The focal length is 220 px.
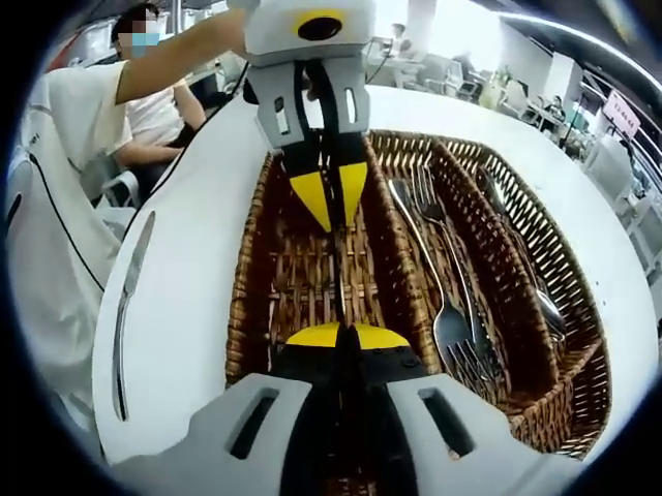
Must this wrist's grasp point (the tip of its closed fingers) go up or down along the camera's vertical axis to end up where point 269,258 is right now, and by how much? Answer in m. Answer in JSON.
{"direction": "up", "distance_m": 0.036}

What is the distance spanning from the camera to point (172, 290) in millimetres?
134

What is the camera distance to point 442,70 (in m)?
2.193

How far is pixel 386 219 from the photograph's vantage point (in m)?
0.137

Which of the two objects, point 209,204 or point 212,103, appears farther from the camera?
point 212,103

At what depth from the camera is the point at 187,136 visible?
0.715 metres

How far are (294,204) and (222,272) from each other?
87 millimetres

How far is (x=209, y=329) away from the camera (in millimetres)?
120

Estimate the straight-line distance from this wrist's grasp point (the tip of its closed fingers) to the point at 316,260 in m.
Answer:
0.054

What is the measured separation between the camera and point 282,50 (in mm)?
92

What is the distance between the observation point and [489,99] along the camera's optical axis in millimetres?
2436

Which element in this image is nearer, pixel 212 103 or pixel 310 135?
pixel 310 135

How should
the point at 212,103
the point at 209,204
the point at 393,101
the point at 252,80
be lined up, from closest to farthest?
the point at 252,80, the point at 209,204, the point at 393,101, the point at 212,103

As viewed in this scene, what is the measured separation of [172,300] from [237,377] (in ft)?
0.365

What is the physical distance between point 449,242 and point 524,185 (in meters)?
0.118

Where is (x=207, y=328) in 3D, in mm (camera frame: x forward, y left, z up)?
(121, 94, -68)

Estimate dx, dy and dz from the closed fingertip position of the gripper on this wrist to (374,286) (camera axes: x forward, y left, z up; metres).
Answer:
(0.017, -0.010, 0.017)

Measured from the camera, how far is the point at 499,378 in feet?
0.305

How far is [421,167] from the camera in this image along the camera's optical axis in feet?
0.752

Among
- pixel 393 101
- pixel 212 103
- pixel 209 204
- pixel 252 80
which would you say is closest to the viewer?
pixel 252 80

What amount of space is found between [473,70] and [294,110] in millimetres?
3917

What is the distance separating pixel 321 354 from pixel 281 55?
0.523 feet

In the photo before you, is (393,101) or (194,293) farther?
(393,101)

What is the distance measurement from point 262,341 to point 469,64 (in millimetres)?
3968

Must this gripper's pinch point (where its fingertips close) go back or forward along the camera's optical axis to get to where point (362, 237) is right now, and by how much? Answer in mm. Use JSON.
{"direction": "forward", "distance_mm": 45}

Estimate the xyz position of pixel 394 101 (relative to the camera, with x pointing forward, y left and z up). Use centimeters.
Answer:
(45.2, -12.4, 31.0)

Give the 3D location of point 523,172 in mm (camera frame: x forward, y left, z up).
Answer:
(295, -337, 110)
